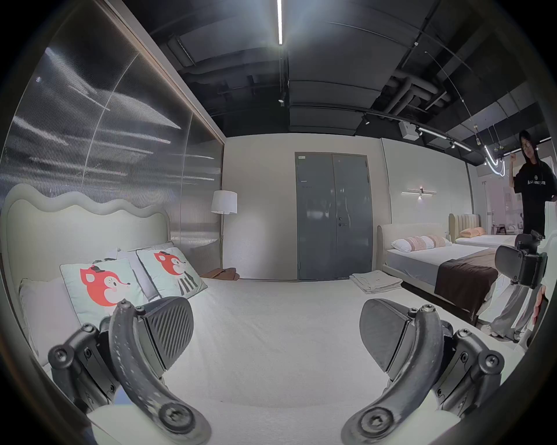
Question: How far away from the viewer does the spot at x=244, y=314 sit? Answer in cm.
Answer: ~75.8 centimetres.

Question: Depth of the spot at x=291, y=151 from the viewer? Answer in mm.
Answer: ~2903 millimetres.

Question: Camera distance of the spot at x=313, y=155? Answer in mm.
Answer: ~2878 millimetres.

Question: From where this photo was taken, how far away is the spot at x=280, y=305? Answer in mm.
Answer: ~869 millimetres.

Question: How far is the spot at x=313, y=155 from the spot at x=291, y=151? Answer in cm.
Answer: ~42.5 centimetres.

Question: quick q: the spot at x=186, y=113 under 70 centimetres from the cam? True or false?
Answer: False.

